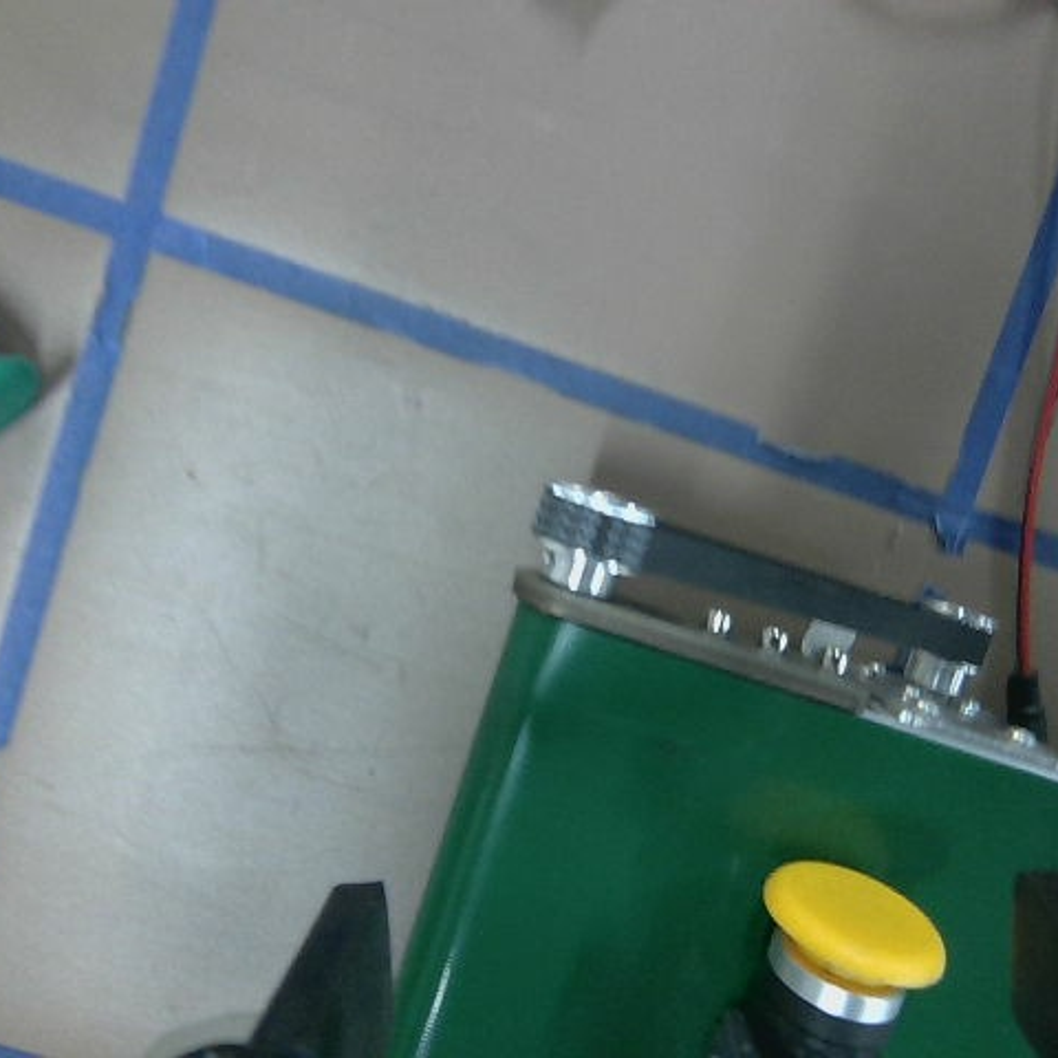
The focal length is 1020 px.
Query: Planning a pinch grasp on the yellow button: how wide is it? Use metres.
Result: 0.024
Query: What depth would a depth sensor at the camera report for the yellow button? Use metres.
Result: 0.221
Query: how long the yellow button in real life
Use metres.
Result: 0.041
